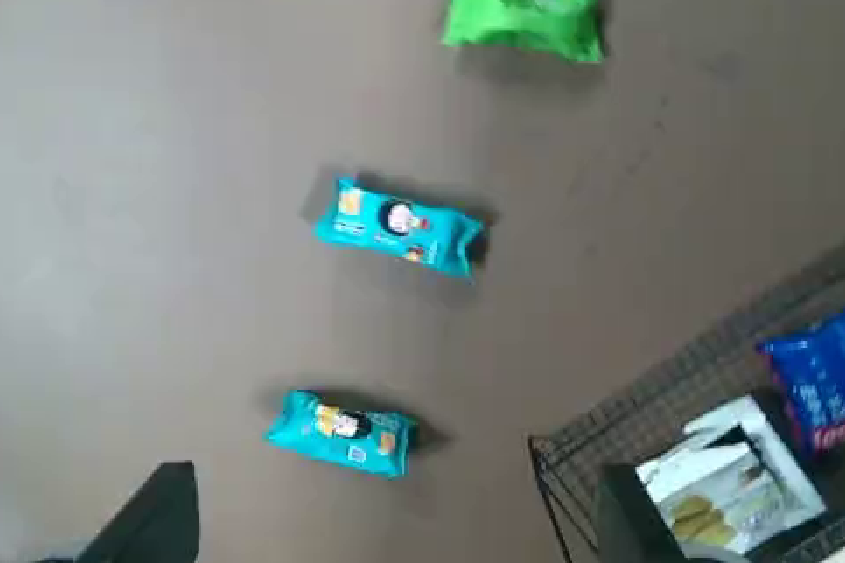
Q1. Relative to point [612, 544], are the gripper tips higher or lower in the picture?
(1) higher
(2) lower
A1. 1

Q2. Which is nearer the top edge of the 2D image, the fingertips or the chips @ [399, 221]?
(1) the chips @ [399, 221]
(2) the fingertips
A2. 1

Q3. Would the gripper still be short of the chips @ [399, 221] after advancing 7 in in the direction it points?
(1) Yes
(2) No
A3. 1

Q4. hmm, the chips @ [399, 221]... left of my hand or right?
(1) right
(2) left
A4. 2

